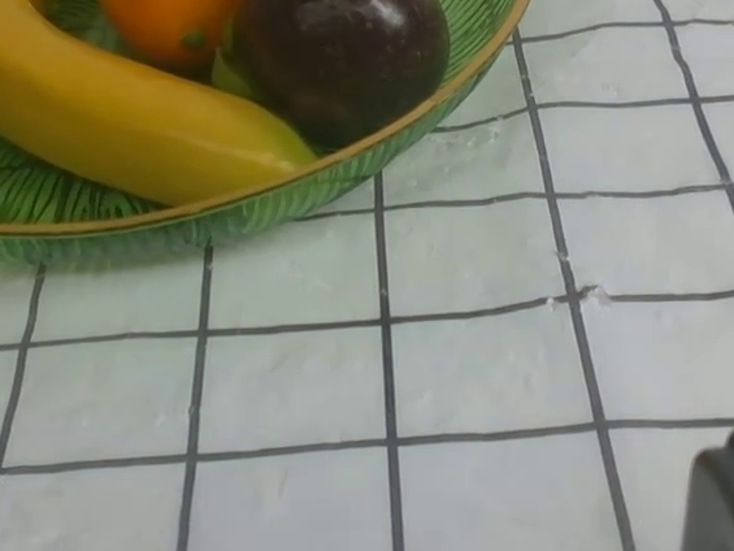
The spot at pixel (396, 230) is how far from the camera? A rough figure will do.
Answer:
13 inches
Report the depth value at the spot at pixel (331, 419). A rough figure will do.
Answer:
11 inches
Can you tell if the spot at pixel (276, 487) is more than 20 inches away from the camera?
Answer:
No
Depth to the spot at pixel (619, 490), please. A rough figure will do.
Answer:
10 inches
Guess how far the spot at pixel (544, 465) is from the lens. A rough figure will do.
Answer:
11 inches
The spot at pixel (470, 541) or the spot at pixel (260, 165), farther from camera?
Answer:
The spot at pixel (260, 165)
